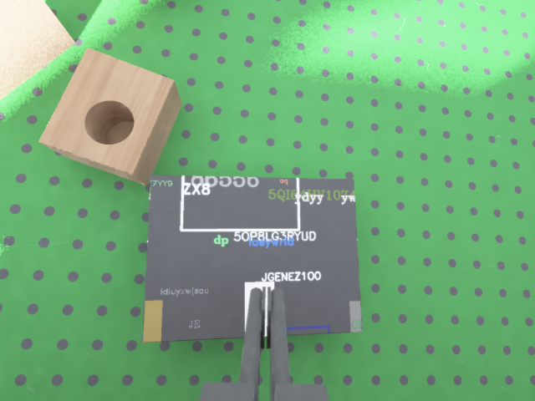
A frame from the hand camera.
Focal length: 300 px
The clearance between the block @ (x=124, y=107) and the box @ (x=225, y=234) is 0.4 in.
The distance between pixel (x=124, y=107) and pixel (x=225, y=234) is 4.6 in.
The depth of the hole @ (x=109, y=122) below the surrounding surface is 1.4 in.
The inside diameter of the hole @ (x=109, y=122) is 1.3 in.
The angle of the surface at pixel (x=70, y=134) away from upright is 90°.
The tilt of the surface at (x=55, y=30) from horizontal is 90°.
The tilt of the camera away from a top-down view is 11°.
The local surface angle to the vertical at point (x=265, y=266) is 90°.
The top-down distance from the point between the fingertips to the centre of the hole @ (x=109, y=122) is 6.3 in.
